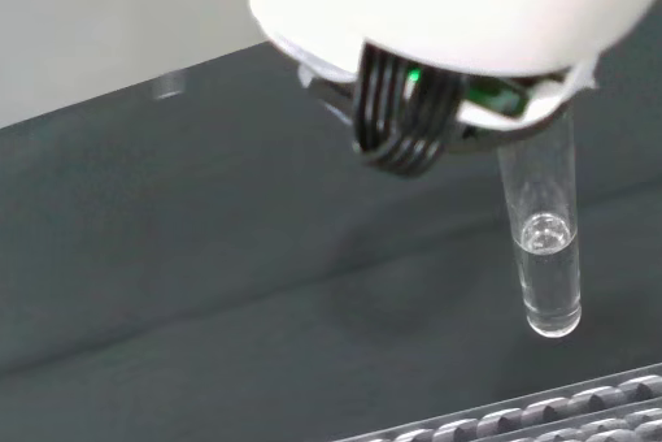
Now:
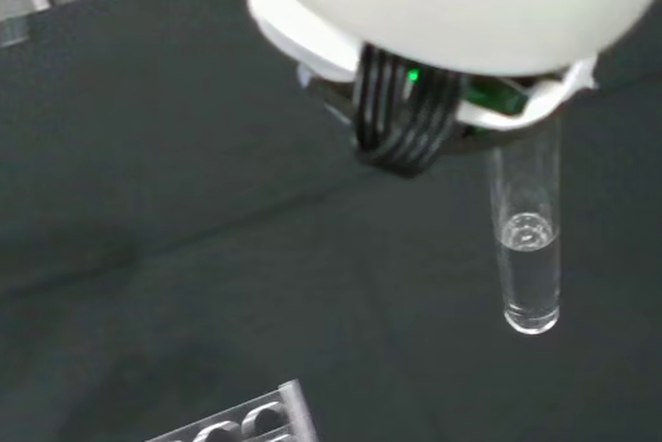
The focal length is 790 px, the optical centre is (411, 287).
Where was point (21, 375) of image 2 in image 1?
[461, 306]
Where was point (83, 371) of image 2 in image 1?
[515, 309]
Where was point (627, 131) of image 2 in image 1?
out of view
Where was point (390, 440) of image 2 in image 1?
out of view
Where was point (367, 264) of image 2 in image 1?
out of view
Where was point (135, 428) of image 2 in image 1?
[567, 366]
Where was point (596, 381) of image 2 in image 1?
out of view
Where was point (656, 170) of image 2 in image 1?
out of view
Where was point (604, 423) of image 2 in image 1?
out of view
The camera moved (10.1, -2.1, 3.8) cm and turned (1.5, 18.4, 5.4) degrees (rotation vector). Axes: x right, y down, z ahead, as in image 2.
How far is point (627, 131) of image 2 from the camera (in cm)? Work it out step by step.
Match in image 1: out of view, so can't triangulate
Depth by eye ≈ 58.6 cm
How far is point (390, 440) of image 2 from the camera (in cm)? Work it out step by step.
Match in image 1: out of view, so can't triangulate
Depth by eye ≈ 44.8 cm
